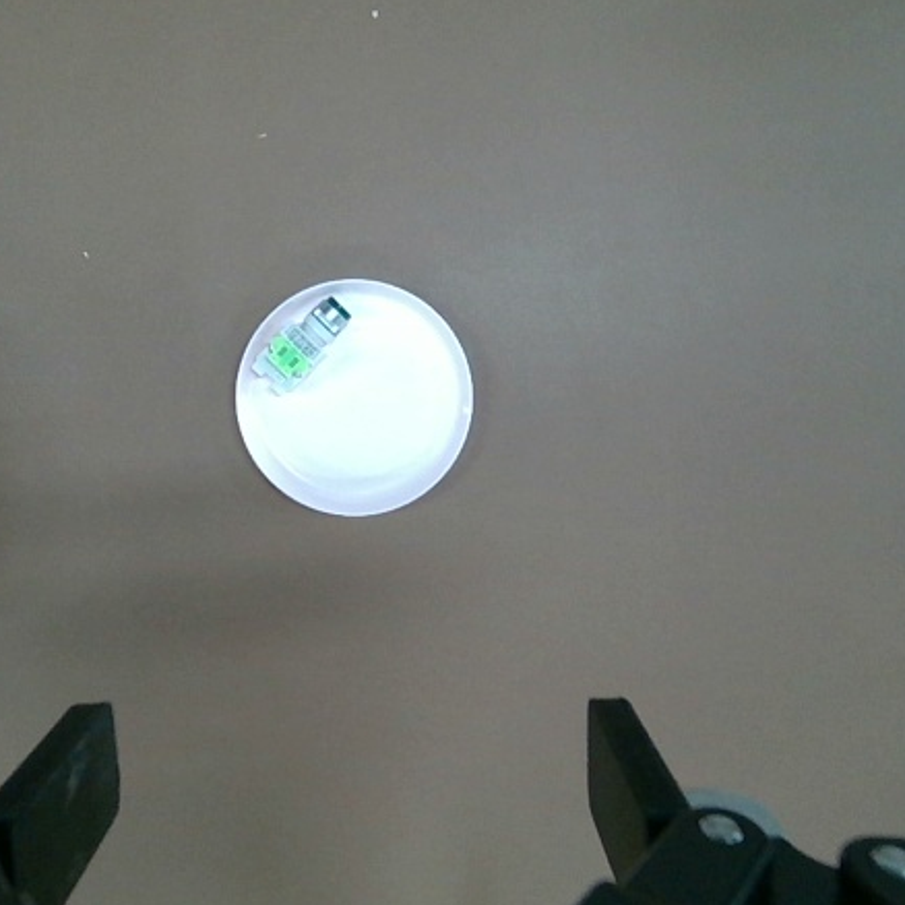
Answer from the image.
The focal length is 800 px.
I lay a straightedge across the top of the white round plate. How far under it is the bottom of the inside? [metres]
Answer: about 0.014m
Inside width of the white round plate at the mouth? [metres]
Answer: about 0.173m
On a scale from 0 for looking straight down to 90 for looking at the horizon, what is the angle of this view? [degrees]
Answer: about 8 degrees
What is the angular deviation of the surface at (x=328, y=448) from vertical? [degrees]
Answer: about 89 degrees
